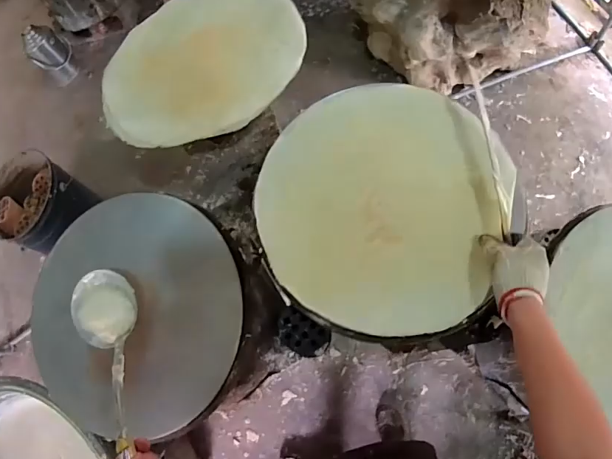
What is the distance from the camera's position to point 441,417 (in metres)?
1.31

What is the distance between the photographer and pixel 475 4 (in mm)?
1258

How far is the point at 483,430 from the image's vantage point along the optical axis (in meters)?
1.27

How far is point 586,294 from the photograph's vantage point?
0.57m

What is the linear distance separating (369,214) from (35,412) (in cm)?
78.2

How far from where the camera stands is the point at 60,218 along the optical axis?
4.072ft

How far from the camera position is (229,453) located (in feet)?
4.38

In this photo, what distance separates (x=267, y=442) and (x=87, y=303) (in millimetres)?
1016

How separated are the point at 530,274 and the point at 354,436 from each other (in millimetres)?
1013

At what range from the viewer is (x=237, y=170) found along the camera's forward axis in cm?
105.3

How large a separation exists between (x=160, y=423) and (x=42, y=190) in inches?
40.73

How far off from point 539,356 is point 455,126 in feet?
1.25

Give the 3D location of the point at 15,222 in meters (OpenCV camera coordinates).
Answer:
(-0.914, -0.062, 1.223)

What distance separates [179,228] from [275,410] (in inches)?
35.47

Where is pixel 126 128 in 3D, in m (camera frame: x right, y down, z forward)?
(-0.323, -0.191, 0.762)

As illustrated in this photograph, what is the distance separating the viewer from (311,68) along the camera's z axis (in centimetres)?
175.7

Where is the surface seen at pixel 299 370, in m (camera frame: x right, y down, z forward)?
(-0.023, 0.446, 1.392)

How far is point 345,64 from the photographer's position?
1.74 m
